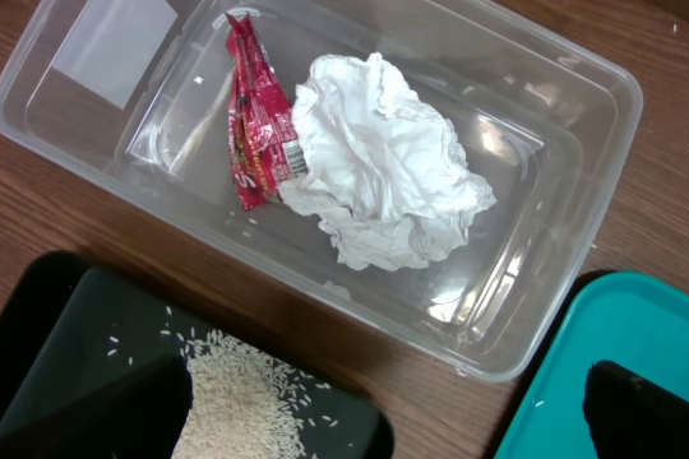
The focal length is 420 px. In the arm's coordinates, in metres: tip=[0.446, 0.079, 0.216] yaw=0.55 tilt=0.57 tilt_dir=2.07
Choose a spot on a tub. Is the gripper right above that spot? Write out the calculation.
Tub: pixel (579, 116)
Going straight down, the gripper lands at: (377, 309)
Offset right in the picture ≈ 0.143 m
Offset up in the picture ≈ 0.139 m
Picture right, in the arm's axes = (cos(yaw), sin(yaw)) = (cos(0.55), sin(0.55)) = (0.853, 0.523)
Picture up, in the arm's axes = (-sin(yaw), cos(yaw)) = (-0.523, 0.853)
Move = offset right × picture right + offset up × picture up = 0.143 × (0.853, 0.523) + 0.139 × (-0.523, 0.853) = (0.049, 0.193) m
Goal = tip + move = (0.446, 0.079) + (0.049, 0.193) = (0.495, 0.272) m
Distance to move = √(0.049² + 0.193²) = 0.199 m
Lined up (within 0.02 m)? 0.199 ≥ 0.02, so no
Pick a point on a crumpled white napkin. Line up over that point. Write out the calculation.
Crumpled white napkin: pixel (382, 158)
Going straight down, the gripper lands at: (377, 309)
Offset right in the picture ≈ 0.002 m
Offset up in the picture ≈ 0.107 m
Picture right, in the arm's axes = (cos(yaw), sin(yaw)) = (cos(0.55), sin(0.55)) = (0.853, 0.523)
Picture up, in the arm's axes = (-sin(yaw), cos(yaw)) = (-0.523, 0.853)
Move = offset right × picture right + offset up × picture up = 0.002 × (0.853, 0.523) + 0.107 × (-0.523, 0.853) = (-0.054, 0.092) m
Goal = tip + move = (0.446, 0.079) + (-0.054, 0.092) = (0.392, 0.171) m
Distance to move = √((-0.054)² + 0.092²) = 0.107 m
Lined up already (within 0.02 m)? 0.107 ≥ 0.02, so no
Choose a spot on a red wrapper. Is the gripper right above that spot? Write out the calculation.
Red wrapper: pixel (254, 116)
Going straight down, the gripper lands at: (377, 309)
Offset right in the picture ≈ -0.091 m
Offset up in the picture ≈ 0.138 m
Picture right, in the arm's axes = (cos(yaw), sin(yaw)) = (cos(0.55), sin(0.55)) = (0.853, 0.523)
Picture up, in the arm's axes = (-sin(yaw), cos(yaw)) = (-0.523, 0.853)
Move = offset right × picture right + offset up × picture up = -0.091 × (0.853, 0.523) + 0.138 × (-0.523, 0.853) = (-0.150, 0.070) m
Goal = tip + move = (0.446, 0.079) + (-0.150, 0.070) = (0.296, 0.149) m
Distance to move = √((-0.150)² + 0.070²) = 0.166 m
Lined up (within 0.02 m)? 0.166 ≥ 0.02, so no
